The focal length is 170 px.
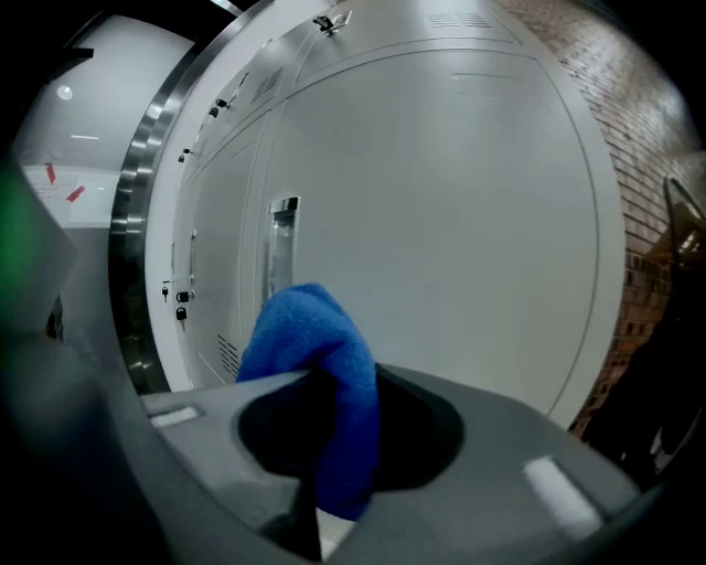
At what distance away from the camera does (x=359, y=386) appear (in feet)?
0.25

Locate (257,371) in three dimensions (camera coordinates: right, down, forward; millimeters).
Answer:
(-56, 53, 82)

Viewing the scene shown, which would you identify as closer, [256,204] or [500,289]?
[500,289]

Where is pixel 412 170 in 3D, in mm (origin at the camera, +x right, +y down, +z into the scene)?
(35, -67, 87)

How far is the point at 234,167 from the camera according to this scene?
17.6cm

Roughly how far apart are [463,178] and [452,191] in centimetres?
1.1

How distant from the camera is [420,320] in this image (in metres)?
0.09

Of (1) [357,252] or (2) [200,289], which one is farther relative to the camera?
(2) [200,289]

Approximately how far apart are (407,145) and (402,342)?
4.92 inches

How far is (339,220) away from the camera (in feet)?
0.36

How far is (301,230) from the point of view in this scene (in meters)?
0.12

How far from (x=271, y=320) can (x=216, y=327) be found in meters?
0.21

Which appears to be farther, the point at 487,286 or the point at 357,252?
the point at 357,252

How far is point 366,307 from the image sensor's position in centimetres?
10.5

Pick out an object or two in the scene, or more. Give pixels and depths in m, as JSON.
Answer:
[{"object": "pale door", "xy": [441, 222], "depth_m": 0.083}, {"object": "blue cloth", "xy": [321, 365], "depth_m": 0.081}, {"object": "handle", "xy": [284, 237], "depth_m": 0.133}]

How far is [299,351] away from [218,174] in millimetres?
311

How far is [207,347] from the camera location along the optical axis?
0.24 m

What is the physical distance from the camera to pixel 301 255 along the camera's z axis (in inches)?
4.94
